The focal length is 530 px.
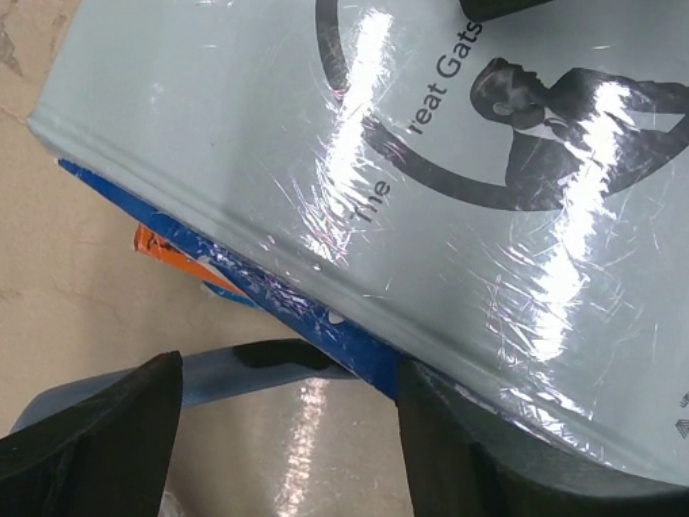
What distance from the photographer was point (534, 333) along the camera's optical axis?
136mm

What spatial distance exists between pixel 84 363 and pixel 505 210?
21.8 centimetres

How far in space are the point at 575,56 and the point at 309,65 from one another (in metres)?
0.066

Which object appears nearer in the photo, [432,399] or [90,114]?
[432,399]

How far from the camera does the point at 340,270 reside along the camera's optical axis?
0.140m

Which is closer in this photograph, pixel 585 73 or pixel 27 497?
pixel 27 497

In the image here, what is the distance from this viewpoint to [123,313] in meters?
0.250

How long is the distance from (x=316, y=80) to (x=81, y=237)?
0.167m

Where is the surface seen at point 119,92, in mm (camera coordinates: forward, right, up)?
(145, -63, 46)

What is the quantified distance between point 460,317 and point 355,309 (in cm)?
2.7

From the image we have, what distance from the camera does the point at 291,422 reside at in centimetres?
24.3

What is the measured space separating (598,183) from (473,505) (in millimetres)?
88

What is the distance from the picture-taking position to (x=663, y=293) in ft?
0.433

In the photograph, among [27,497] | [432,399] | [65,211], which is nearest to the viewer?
[27,497]

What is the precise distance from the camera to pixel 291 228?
141 millimetres

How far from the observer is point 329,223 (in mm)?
140

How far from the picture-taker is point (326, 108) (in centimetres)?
13.9

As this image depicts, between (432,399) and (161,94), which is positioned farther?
(161,94)

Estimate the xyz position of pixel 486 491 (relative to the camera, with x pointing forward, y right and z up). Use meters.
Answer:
(0.074, 0.020, -0.033)

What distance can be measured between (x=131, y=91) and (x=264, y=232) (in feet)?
0.178

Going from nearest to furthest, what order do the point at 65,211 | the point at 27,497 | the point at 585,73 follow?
the point at 27,497 → the point at 585,73 → the point at 65,211

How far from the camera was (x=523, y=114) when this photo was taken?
0.134 m

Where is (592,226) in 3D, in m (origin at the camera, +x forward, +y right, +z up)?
(0.133, 0.061, 0.008)
